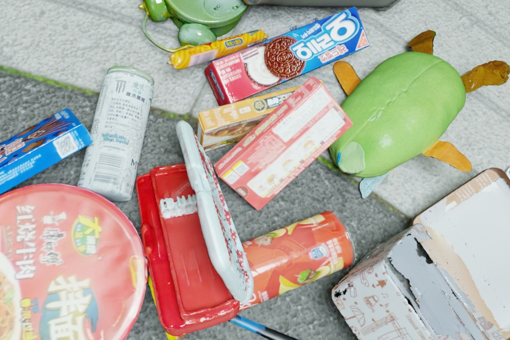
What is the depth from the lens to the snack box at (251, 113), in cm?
60.1
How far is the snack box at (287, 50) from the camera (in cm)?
63.8
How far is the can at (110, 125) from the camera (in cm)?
56.8
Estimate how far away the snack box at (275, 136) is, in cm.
57.5
